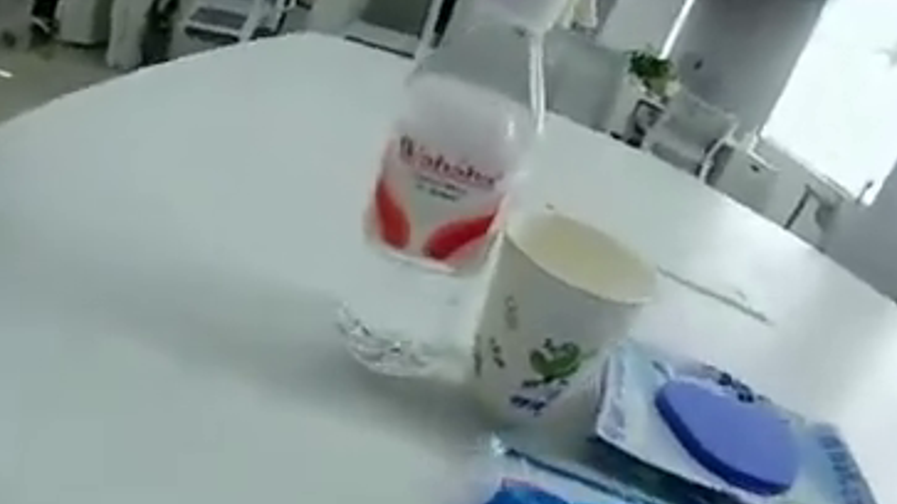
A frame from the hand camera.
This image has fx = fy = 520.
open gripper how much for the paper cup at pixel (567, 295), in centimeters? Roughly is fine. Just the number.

5

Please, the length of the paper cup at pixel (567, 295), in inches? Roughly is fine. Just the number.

4

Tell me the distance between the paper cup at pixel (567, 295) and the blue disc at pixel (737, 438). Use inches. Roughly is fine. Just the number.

6

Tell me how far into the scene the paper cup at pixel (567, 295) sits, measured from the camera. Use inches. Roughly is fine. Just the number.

7

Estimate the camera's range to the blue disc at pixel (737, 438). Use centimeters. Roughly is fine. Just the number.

27

